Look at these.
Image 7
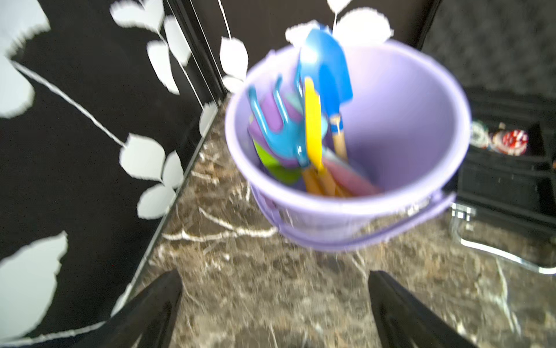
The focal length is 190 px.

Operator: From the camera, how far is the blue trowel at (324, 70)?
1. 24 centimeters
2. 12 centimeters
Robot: 1. 24 centimeters
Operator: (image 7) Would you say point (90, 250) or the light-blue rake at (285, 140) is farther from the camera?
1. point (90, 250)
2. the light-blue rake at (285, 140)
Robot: 1. point (90, 250)
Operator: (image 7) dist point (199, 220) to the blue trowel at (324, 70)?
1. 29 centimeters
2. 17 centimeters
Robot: 1. 29 centimeters
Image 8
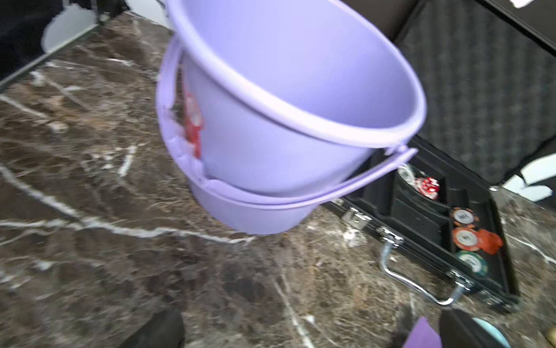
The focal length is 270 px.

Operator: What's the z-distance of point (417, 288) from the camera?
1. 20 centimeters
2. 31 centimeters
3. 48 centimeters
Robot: 2. 31 centimeters
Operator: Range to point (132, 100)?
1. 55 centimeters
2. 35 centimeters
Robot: 2. 35 centimeters
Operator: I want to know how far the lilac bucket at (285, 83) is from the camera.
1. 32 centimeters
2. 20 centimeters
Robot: 1. 32 centimeters
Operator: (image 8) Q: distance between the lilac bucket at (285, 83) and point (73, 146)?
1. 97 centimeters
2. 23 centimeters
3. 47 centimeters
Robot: 2. 23 centimeters
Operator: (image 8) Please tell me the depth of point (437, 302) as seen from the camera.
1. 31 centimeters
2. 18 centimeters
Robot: 1. 31 centimeters
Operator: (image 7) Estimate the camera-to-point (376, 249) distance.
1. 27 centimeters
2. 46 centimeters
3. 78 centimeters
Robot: 1. 27 centimeters
